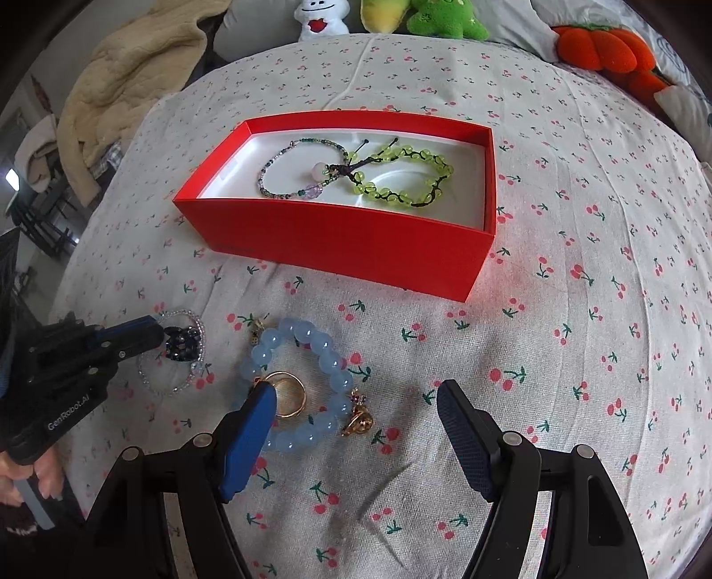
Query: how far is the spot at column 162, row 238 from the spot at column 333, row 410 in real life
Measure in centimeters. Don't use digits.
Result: twenty-one centimetres
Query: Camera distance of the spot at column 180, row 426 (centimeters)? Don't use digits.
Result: thirteen centimetres
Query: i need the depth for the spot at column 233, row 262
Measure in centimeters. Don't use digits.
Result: seventeen centimetres
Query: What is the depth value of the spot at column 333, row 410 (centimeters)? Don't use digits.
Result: thirteen centimetres
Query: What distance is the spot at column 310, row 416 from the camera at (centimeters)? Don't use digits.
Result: thirteen centimetres
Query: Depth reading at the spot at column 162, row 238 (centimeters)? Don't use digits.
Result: nineteen centimetres
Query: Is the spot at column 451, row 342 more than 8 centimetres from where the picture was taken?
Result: yes
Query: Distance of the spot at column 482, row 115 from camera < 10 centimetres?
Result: no
